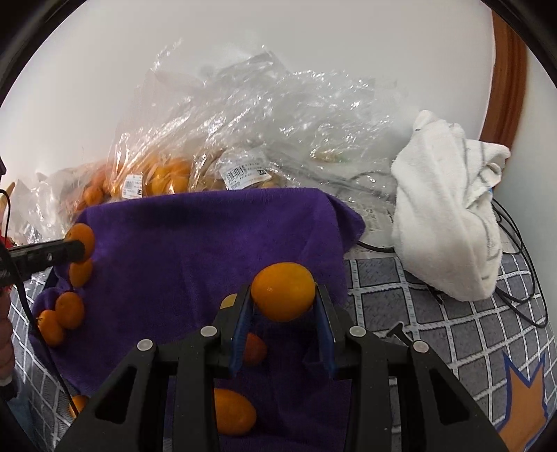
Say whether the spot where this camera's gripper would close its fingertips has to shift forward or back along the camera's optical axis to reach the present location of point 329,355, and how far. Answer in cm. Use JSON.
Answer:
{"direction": "back", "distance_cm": 5.9}

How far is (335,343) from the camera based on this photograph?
0.071 metres

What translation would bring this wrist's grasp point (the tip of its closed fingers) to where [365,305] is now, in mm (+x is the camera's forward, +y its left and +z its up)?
(27, -65, -18)

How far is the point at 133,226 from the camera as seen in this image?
0.213 meters

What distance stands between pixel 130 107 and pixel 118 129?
4.7 cm

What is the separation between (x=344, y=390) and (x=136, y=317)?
0.175 m

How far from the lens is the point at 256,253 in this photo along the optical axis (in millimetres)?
190

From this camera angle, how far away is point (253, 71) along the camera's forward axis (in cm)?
22.9

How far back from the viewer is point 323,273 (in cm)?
14.5

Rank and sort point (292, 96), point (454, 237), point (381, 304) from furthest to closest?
1. point (292, 96)
2. point (381, 304)
3. point (454, 237)

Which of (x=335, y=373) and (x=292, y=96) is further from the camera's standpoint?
(x=292, y=96)

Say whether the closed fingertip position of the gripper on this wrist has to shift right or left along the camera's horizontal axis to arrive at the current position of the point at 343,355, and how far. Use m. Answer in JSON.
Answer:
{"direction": "right", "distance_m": 0.021}

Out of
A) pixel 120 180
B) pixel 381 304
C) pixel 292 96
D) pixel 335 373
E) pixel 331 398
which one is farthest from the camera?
pixel 120 180

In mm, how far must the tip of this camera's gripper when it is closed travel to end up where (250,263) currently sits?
64

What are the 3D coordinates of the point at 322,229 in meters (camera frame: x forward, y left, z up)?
(0.169, -0.031, 0.005)

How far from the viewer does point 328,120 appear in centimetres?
23.8

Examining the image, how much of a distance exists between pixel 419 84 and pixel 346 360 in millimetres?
390

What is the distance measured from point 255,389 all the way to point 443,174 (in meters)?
0.221

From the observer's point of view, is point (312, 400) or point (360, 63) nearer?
point (312, 400)

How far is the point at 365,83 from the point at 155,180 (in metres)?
0.288

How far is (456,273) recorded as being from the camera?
123 mm

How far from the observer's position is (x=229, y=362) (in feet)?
0.215

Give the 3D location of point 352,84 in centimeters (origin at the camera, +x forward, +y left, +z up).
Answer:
(17.1, -7.1, 15.7)

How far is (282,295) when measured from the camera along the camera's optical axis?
0.102 meters

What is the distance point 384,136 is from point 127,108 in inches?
15.34

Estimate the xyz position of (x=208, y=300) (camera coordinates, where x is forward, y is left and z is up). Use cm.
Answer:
(15.8, 6.0, -5.1)

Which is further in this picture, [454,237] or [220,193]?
[220,193]
